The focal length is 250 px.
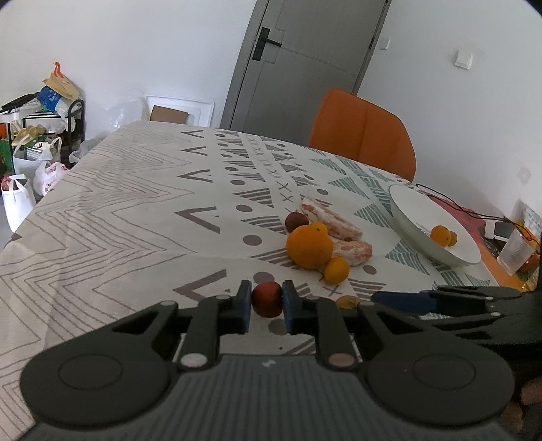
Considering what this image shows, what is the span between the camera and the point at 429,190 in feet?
2.377

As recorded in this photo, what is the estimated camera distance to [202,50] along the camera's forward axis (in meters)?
1.241

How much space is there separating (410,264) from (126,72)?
175.0 cm

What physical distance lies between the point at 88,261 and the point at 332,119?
0.754 m

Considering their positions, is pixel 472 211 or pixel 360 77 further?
pixel 360 77

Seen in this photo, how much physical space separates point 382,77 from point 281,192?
1560 millimetres

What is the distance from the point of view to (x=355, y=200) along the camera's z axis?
0.379 m

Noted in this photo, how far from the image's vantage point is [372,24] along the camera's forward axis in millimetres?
1259

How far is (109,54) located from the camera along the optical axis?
1.071 metres

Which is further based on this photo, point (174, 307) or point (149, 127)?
point (149, 127)

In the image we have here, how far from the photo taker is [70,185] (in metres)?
0.216

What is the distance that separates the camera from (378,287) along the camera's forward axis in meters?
0.240

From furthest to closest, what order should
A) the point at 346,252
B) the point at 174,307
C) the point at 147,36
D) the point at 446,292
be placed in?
1. the point at 147,36
2. the point at 346,252
3. the point at 446,292
4. the point at 174,307

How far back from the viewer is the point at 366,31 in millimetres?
1295

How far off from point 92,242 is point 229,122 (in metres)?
1.586

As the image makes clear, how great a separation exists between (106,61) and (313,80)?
4.608 ft

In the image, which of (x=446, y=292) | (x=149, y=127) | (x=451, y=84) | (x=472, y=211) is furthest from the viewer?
(x=451, y=84)

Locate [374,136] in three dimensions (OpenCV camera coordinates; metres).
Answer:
(0.389, -0.335, 0.836)

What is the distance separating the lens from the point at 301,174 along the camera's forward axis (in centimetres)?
39.7

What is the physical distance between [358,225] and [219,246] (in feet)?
0.642

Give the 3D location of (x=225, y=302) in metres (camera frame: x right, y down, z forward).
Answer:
(-0.019, 0.032, 0.102)

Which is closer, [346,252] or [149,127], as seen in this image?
[346,252]

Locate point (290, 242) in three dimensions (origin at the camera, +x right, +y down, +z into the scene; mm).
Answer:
(19, 14, 227)
